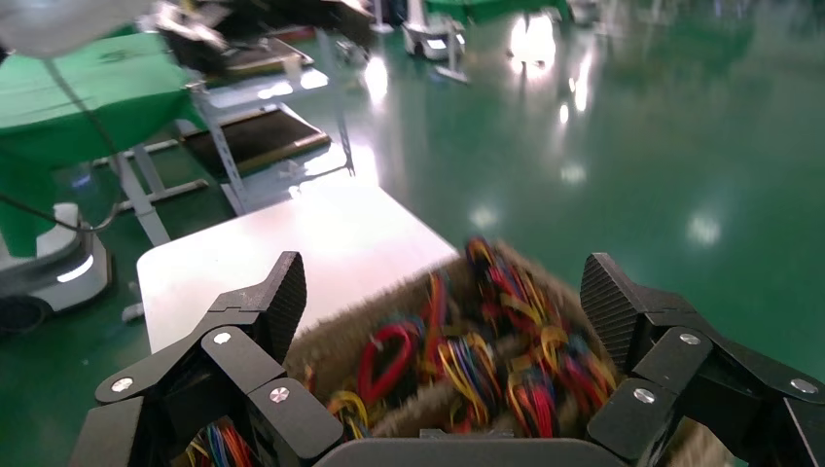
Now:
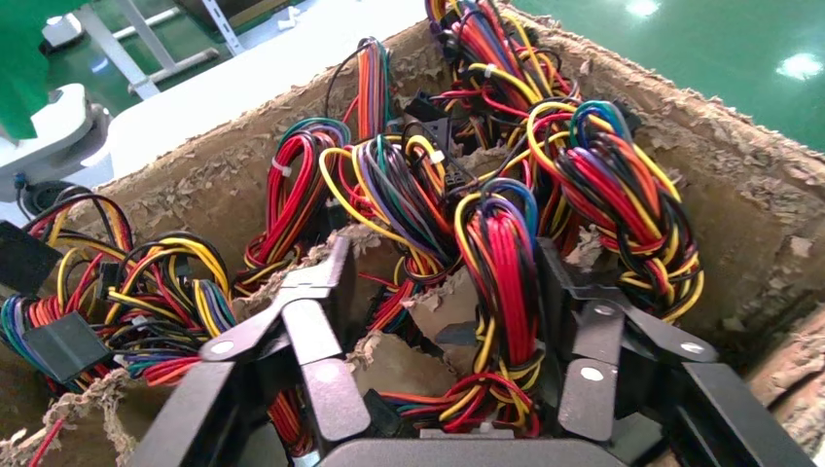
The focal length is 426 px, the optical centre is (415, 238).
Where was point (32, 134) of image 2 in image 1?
[32, 254]
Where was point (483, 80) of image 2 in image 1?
[508, 305]
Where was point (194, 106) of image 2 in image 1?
[219, 250]
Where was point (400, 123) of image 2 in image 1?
[450, 318]
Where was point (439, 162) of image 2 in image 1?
[490, 355]
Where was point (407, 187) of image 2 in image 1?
[480, 371]
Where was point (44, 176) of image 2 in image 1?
[12, 290]
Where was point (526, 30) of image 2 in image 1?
[525, 270]
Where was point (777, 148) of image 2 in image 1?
hidden
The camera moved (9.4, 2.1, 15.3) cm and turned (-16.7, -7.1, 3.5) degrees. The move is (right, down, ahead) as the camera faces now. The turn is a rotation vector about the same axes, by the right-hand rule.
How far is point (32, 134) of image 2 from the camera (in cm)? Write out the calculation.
Same point in image 1: (32, 254)
Lens distortion: small
Without the rotation = (32, 254) rotated by (16.7, 7.1, -3.5) degrees = (109, 153)
Parallax in x = 109 - 32 = 77 px
Pixels from centre = 109 - 415 = -306 px
Depth = (focal length × move right - pixels from centre × move ahead) / parallax = (426 × 9.4 - (-306) × 15.3) / 77 = (4004.4 - (-4681.8)) / 77 = 8686.2 / 77 = 112.8 cm
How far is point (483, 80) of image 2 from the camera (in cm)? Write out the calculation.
Same point in image 1: (508, 305)
Lens distortion: small
Without the rotation = (508, 305) rotated by (16.7, 7.1, -3.5) degrees = (566, 172)
Parallax in y = 172 - 80 = 92 px
Pixels from centre = 172 - 238 = -66 px
Depth = (focal length × move down - pixels from centre × move ahead) / parallax = (426 × 2.1 - (-66) × 15.3) / 92 = (894.6 - (-1009.8)) / 92 = 1904.4 / 92 = 20.7 cm
